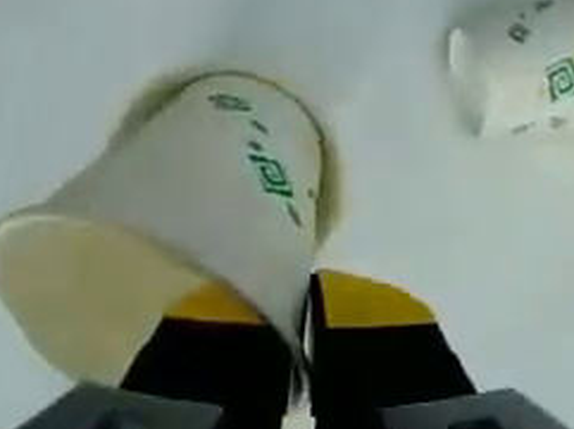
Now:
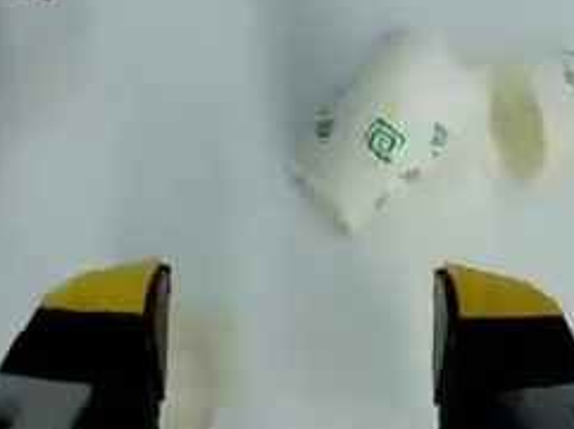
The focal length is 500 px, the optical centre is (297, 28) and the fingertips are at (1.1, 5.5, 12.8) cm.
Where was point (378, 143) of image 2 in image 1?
[558, 79]
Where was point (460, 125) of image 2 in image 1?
out of view
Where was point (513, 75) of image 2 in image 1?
out of view
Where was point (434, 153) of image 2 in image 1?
out of view
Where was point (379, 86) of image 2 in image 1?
out of view
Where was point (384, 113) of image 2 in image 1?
out of view
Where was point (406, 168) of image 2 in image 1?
[557, 114]
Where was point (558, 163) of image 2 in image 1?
out of view
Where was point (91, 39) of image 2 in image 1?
out of view
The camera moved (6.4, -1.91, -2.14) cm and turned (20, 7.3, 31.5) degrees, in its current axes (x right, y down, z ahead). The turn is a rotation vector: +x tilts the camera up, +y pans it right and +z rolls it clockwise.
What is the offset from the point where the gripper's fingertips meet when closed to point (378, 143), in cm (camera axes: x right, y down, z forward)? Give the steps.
Same point in image 1: (558, 79)
Lens distortion: too large to triangulate
Estimated depth ≈ 21.7 cm
Right of the camera = (x - centre x) · depth / focal length = (378 - 297) · 21.7 / 500 = 3.5 cm
Down from the camera = (y - centre y) · depth / focal length = (143 - 28) · 21.7 / 500 = 5.0 cm
Offset = (right, down, depth) - fingertips = (3.5, 5.0, 21.7) - (1.1, 5.5, 12.8) = (2.4, -0.5, 8.9) cm
If I closed now, would that point be between the fingertips? no
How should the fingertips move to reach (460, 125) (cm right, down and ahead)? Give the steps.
Same point in image 1: out of view, so can't triangulate
Estimated depth ≈ 22.7 cm
Right of the camera ≈ 7.8 cm
Down from the camera ≈ 4.6 cm
Offset = (right, down, depth) - fingertips = (7.8, 4.6, 22.7) - (1.1, 5.5, 12.8) = (6.7, -0.9, 9.9) cm
If I closed now, would that point be between the fingertips? no
